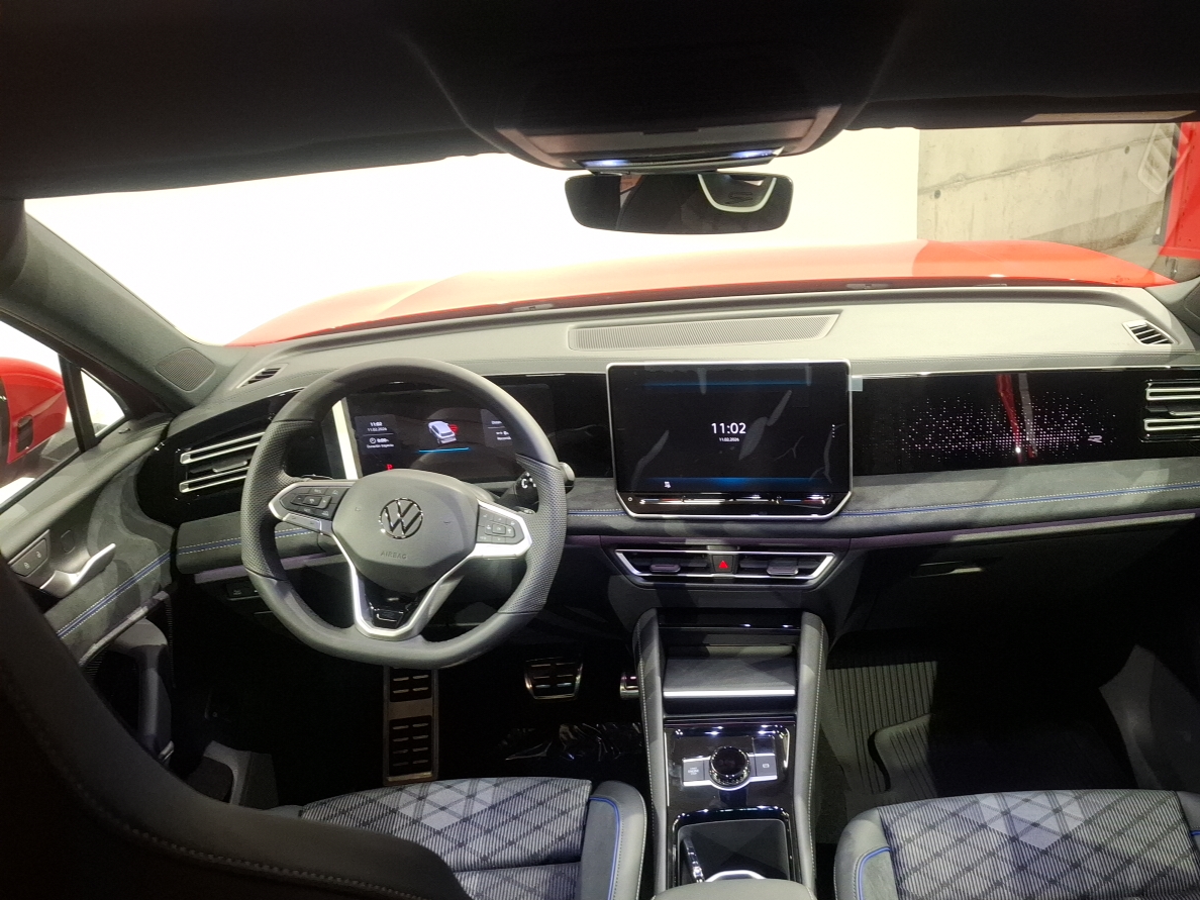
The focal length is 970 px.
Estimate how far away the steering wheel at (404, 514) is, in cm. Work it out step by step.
Edge pixels: (241, 514), (565, 514)
Real size ≈ 37.9 cm
Size in pixels = 565 − 241 = 324 px
Distance = focal length × real size / size in pixels = 970 × 37.9 / 324 = 113.5 cm
